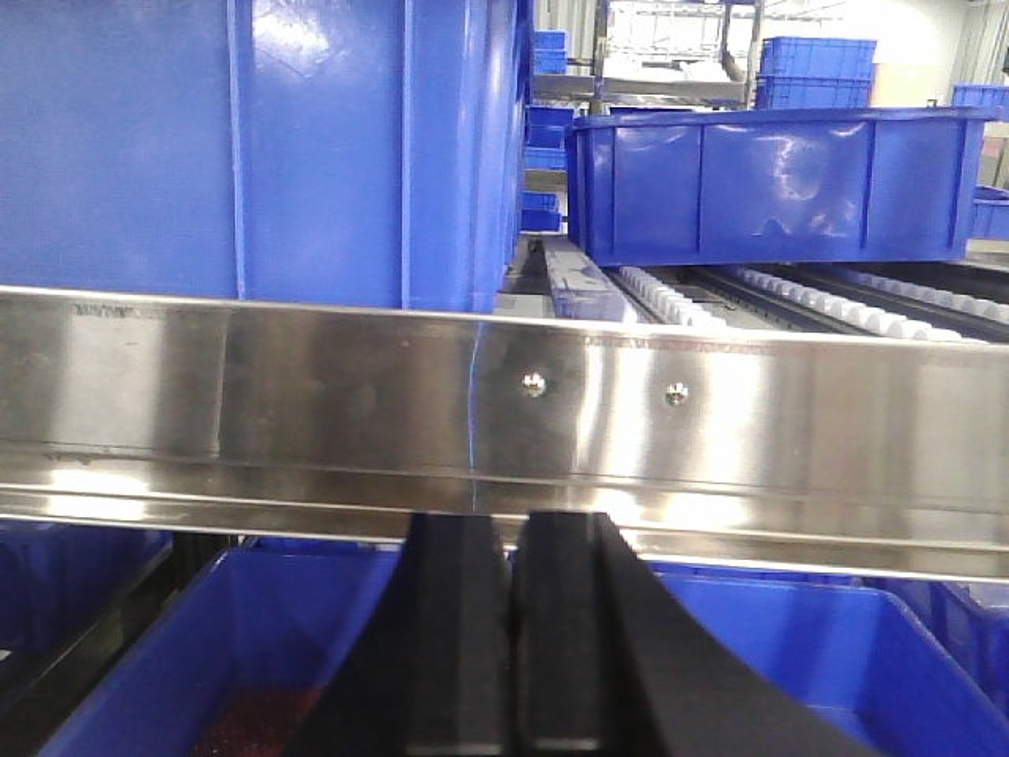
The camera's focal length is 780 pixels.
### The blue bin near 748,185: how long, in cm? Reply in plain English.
Maybe 45.4 centimetres.

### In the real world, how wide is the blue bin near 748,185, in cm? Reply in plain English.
16.7 centimetres or so.

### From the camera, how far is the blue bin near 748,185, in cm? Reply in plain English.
Somewhere near 89.6 centimetres.

